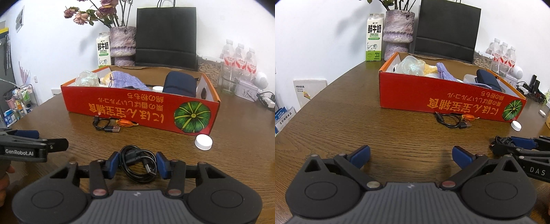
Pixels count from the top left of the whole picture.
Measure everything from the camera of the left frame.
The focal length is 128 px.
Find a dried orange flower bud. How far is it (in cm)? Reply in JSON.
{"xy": [125, 123], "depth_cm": 23.4}
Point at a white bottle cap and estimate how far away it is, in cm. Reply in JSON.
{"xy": [203, 142], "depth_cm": 18.5}
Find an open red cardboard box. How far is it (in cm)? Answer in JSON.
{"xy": [137, 110], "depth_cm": 22.1}
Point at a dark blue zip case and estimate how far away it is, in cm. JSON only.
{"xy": [179, 84], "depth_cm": 24.5}
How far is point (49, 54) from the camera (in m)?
0.846
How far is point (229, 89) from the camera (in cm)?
39.2
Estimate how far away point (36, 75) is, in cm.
108.9
